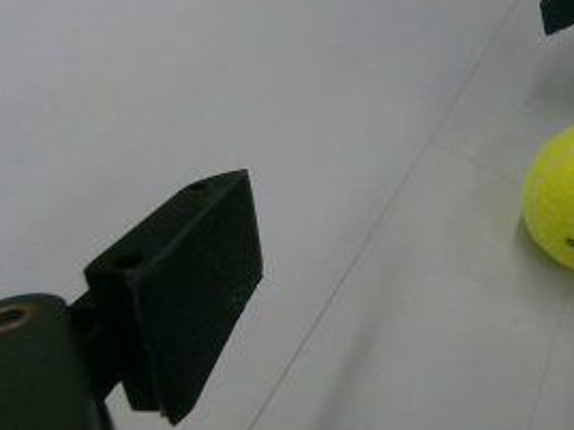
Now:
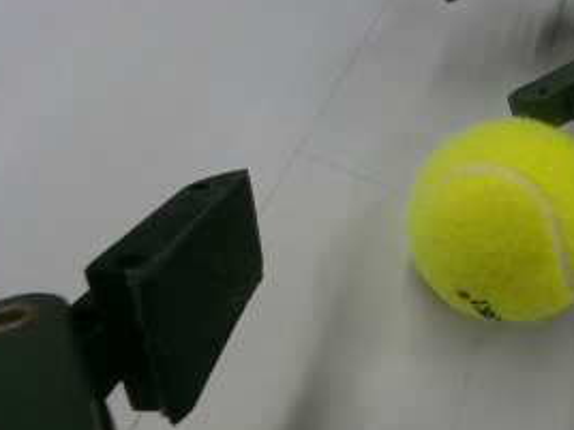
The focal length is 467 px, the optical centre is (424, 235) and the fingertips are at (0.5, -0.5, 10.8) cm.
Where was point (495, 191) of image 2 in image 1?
out of view
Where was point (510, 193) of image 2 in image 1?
out of view
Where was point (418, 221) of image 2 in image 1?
[539, 186]
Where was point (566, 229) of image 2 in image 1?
out of view
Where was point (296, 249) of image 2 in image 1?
[431, 211]
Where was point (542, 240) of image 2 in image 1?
out of view
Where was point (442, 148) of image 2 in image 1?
[558, 137]
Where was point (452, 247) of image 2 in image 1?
[568, 203]
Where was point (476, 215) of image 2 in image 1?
out of view
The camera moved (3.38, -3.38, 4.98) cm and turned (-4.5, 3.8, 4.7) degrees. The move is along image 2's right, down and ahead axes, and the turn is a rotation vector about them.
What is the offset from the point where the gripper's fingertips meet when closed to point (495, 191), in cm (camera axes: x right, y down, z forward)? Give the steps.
In image 1: out of view, so can't triangulate
Depth by eye ~ 12.6 cm
Right of the camera = (x - centre x) * depth / focal length = (495 - 424) * 12.6 / 467 = 1.9 cm
Down from the camera = (y - centre y) * depth / focal length = (191 - 235) * 12.6 / 467 = -1.2 cm
From the fingertips = (right, down, depth) - fingertips = (1.9, -1.2, 12.6) - (0.5, -0.5, 10.8) = (1.4, -0.7, 1.8) cm
Would closing now pinch that exact spot? no
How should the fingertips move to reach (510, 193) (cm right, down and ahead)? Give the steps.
In image 1: out of view, so can't triangulate
Depth by eye ~ 12.5 cm
Right of the camera = (x - centre x) * depth / focal length = (510 - 424) * 12.5 / 467 = 2.3 cm
Down from the camera = (y - centre y) * depth / focal length = (193 - 235) * 12.5 / 467 = -1.1 cm
From the fingertips = (right, down, depth) - fingertips = (2.3, -1.1, 12.5) - (0.5, -0.5, 10.8) = (1.8, -0.6, 1.7) cm
Would closing now pinch that exact spot? no
